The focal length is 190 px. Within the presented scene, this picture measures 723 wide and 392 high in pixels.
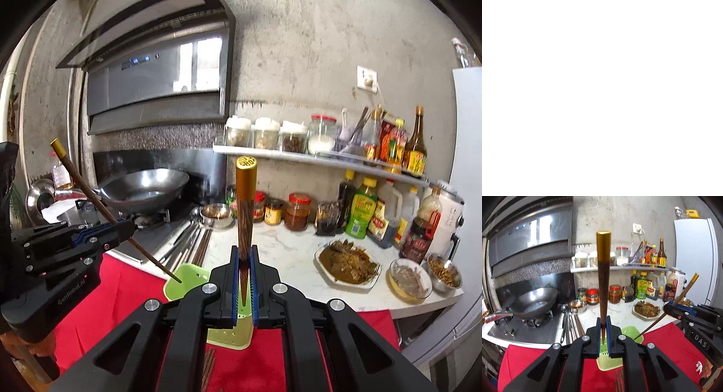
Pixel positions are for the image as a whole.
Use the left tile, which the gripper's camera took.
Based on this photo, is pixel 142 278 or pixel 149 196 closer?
pixel 142 278

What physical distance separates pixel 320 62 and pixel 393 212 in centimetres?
61.7

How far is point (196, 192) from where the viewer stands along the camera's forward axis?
2.652ft

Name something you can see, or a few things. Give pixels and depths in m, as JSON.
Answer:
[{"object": "holder", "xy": [189, 278], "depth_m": 0.308}, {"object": "red cloth", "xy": [115, 296], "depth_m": 0.336}]

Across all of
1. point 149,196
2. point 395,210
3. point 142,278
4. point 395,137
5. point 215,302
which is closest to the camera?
point 215,302

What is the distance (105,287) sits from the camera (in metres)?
0.350

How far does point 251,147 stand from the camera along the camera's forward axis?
0.598 metres

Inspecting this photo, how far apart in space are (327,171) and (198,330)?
700 millimetres

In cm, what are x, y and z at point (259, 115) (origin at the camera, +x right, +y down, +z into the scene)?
(5.9, -33.4, 62.3)

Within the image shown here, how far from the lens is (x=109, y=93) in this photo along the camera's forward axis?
0.635m

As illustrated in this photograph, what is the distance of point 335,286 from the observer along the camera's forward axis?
1.395 feet

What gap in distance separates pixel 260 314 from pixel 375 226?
741mm

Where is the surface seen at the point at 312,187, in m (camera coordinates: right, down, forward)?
(0.266, -0.071, 0.683)

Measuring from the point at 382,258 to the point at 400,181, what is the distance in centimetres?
31.0

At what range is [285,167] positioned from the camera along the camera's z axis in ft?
2.227

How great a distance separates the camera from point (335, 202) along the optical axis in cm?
63.0

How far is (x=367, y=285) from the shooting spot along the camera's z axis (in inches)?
15.02

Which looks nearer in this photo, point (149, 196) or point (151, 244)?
point (151, 244)
